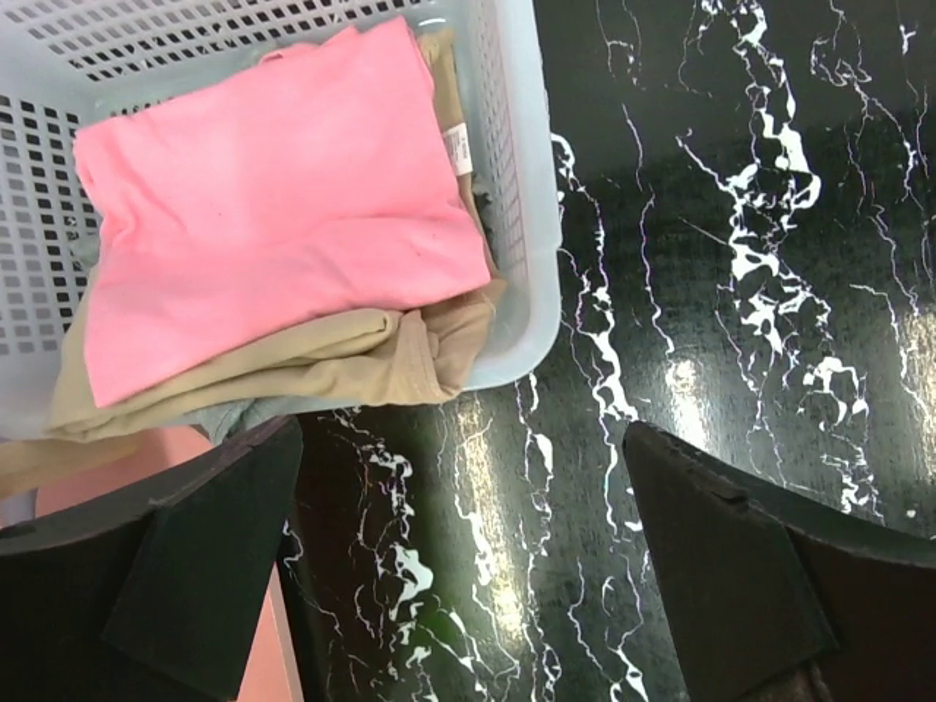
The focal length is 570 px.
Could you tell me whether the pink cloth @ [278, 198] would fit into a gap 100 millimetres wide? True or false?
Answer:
false
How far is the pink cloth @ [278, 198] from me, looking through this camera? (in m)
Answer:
Along the camera's viewing axis, the pink cloth @ [278, 198] is 0.345 metres out.
